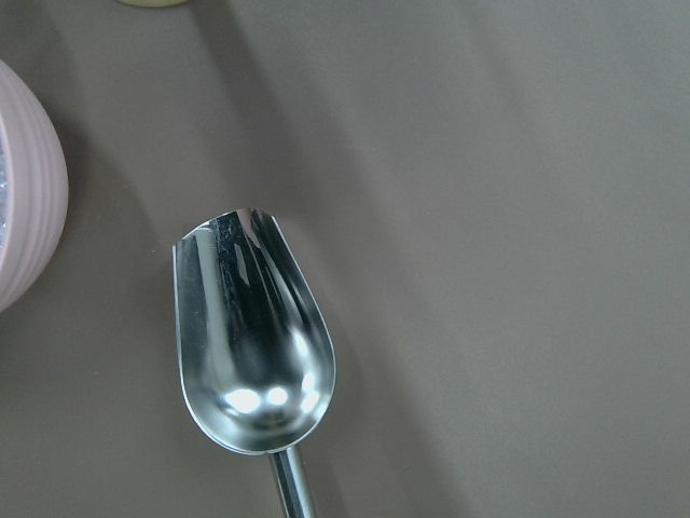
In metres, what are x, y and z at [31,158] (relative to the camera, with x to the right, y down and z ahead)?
(-0.160, -0.051, 0.254)

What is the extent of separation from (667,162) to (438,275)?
145 millimetres

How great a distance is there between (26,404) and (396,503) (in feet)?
0.90

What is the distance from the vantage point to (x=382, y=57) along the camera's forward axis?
30.1 cm

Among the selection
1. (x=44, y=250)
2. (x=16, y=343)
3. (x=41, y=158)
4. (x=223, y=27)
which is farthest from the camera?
(x=16, y=343)

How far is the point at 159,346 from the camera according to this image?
0.34 metres

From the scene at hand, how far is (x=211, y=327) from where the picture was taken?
30.7 centimetres

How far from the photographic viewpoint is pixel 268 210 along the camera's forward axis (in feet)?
1.05

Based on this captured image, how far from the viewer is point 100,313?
0.35 metres

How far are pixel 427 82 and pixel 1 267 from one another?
250 mm

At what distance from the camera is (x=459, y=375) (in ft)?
1.03

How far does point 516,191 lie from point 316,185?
122 mm

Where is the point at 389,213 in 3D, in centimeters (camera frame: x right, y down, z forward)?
(2.7, -2.8, 31.0)

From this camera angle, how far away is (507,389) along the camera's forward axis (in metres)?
0.31

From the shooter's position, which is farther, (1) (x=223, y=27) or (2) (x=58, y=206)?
(1) (x=223, y=27)

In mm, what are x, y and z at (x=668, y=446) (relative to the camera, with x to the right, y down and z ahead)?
(196, 115, 302)

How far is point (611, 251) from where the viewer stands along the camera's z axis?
294 mm

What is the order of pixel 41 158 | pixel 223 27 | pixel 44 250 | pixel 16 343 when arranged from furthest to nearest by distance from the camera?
pixel 16 343, pixel 223 27, pixel 44 250, pixel 41 158

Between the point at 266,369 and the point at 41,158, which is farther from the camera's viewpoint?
the point at 266,369

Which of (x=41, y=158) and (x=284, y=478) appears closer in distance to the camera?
(x=41, y=158)

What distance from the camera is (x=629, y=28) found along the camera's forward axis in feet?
0.92

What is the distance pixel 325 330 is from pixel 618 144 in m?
0.20

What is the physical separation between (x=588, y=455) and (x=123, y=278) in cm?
32.3
